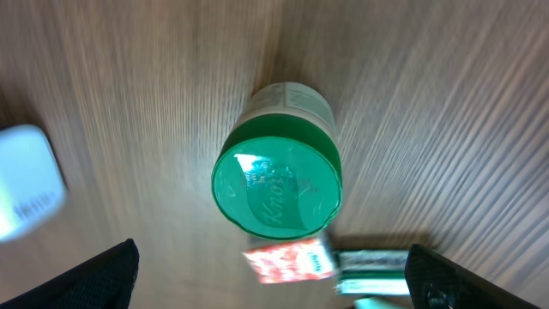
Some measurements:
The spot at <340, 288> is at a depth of 25.4 cm.
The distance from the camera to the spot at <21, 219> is 24.0 cm.
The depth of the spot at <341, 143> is 21.7 cm.
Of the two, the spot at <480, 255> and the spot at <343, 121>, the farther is the spot at <480, 255>.
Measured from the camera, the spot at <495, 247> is 24.8 cm away.
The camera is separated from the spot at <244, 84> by 20.3 cm.
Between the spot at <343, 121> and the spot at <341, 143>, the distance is 1.9 cm.
